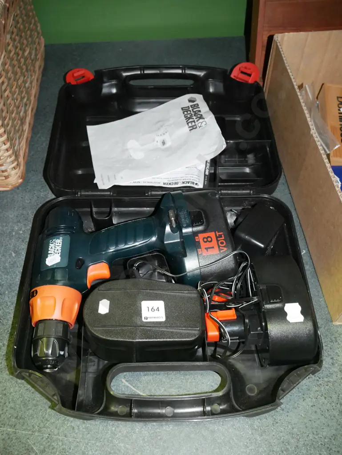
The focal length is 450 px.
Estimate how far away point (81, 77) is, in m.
0.803
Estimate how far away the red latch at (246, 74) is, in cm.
80.5
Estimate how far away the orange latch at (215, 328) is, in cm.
54.1
